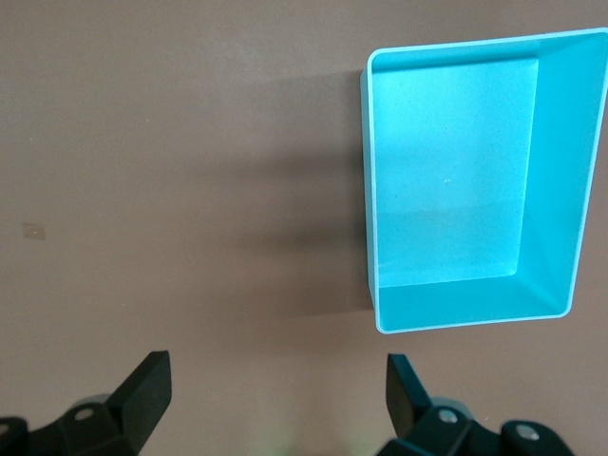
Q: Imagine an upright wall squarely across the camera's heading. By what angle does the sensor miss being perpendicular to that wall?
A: around 18°
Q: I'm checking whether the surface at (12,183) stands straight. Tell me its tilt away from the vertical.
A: around 90°
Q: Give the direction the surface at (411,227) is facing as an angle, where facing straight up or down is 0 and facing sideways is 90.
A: around 0°
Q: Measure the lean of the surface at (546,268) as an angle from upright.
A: around 4°
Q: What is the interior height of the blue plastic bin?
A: around 0.096 m
